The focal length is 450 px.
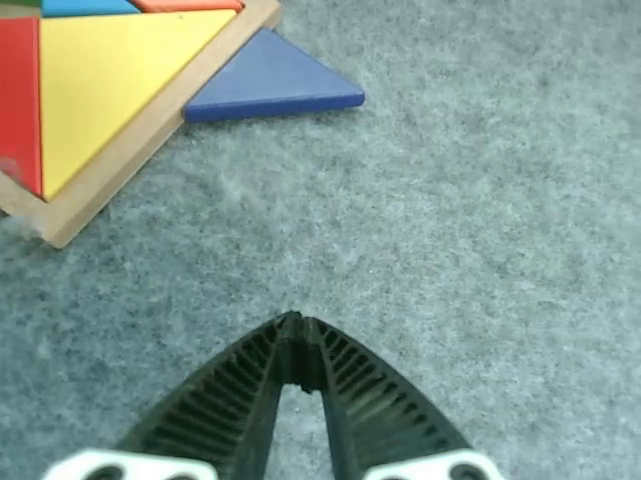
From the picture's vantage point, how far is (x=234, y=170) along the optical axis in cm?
16.2

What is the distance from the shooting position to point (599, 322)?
0.542 feet

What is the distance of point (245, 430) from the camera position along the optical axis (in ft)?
0.28

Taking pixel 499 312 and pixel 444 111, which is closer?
pixel 499 312

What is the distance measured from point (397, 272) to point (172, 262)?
0.252 ft

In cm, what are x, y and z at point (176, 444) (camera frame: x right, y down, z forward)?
(-2.7, 3.6, 7.9)

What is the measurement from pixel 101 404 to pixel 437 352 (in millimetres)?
107

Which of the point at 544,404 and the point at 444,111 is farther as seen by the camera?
the point at 444,111

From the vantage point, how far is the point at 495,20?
0.20 metres

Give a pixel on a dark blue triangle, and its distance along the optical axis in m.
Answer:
(265, 81), 0.168 m

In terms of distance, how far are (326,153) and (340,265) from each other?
1.70 inches

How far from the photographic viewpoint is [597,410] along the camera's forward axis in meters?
0.16

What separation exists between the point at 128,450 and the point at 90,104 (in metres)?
0.12

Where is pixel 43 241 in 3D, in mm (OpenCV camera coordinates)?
(-93, 0, 147)

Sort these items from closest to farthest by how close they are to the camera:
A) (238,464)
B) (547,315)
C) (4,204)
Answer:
(238,464) → (4,204) → (547,315)

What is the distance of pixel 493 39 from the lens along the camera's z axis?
0.20 m

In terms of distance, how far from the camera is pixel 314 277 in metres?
0.15

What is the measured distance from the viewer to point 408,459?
0.08 meters
